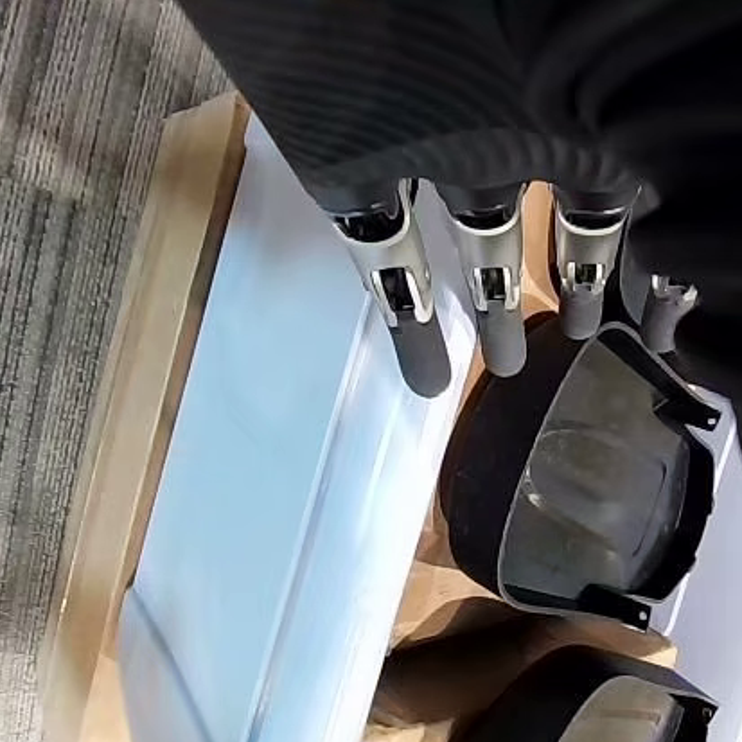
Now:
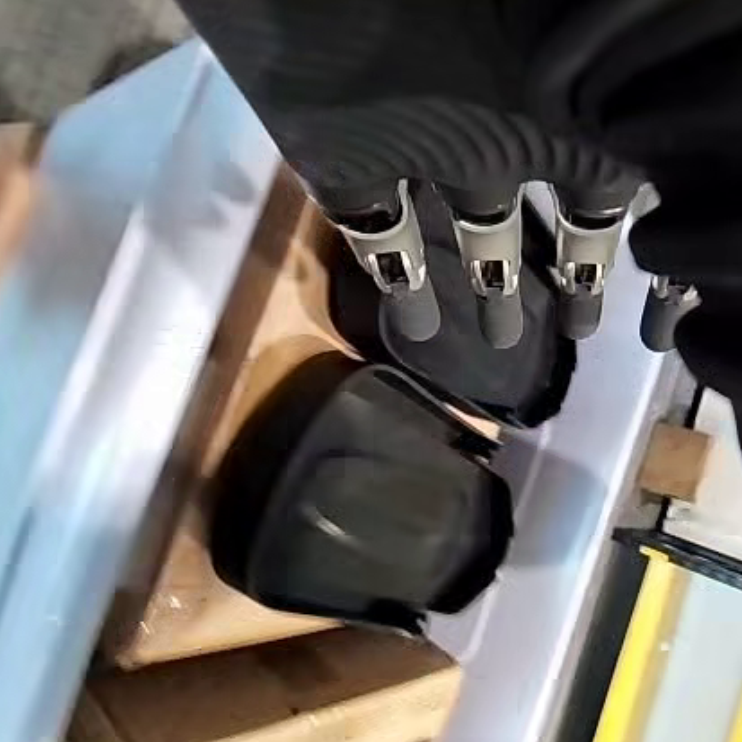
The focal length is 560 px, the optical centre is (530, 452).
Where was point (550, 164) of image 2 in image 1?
on the gripper
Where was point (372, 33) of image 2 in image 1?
on the gripper
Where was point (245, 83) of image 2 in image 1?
on the gripper
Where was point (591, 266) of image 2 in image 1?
on the gripper
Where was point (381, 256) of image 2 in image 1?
on the gripper
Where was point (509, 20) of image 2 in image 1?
on the gripper
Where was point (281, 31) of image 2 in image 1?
on the gripper
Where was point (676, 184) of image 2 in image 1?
on the gripper
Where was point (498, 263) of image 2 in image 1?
on the gripper
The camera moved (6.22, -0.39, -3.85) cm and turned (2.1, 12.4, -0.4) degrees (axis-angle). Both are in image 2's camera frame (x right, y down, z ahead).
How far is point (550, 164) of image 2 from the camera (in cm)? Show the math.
Same point in image 1: it moves with the camera, so can't triangulate
Estimated depth ≈ 8.4 cm
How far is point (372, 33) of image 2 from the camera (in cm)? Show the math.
Same point in image 1: it moves with the camera, so can't triangulate
Estimated depth ≈ 6.3 cm
